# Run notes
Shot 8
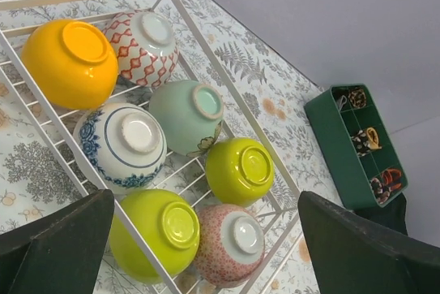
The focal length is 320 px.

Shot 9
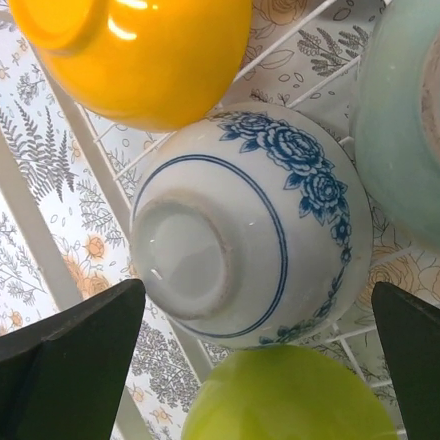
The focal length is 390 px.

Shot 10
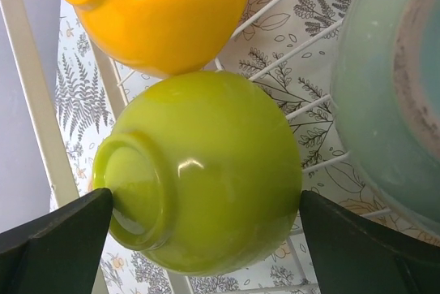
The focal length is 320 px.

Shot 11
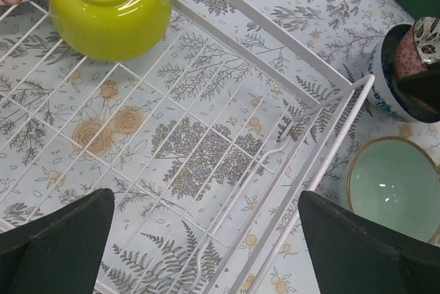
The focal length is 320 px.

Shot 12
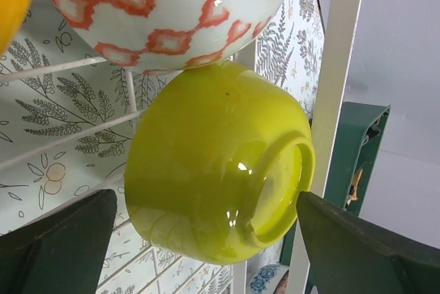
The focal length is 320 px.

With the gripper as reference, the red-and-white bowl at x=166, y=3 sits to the left.
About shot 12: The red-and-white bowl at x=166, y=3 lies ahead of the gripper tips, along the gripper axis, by 9 mm.
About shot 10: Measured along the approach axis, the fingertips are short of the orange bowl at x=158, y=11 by 60 mm.
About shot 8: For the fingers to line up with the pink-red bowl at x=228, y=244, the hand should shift 26 mm to the right.
